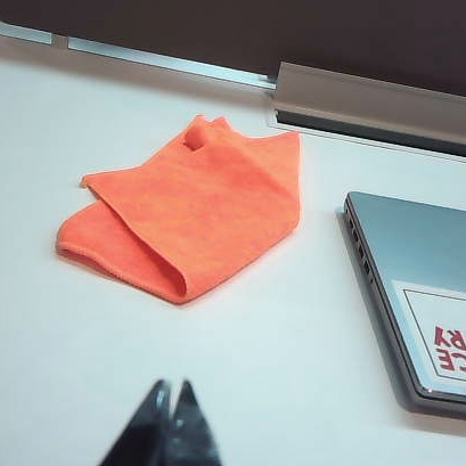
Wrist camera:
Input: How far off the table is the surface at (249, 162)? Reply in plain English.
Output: Its height is 0.9 inches.
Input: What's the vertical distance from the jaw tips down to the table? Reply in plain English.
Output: The drop is 5.9 inches.
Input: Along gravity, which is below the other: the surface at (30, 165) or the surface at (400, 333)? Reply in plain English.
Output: The surface at (30, 165) is lower.
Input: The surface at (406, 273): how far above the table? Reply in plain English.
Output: It's 0.8 inches up.
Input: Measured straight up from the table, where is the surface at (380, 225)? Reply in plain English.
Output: It's 0.9 inches up.
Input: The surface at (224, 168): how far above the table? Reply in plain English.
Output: Its height is 0.6 inches.
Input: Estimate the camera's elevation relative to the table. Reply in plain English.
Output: It's 9.1 inches up.
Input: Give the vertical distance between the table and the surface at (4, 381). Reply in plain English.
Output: Its height is 0.0 inches.
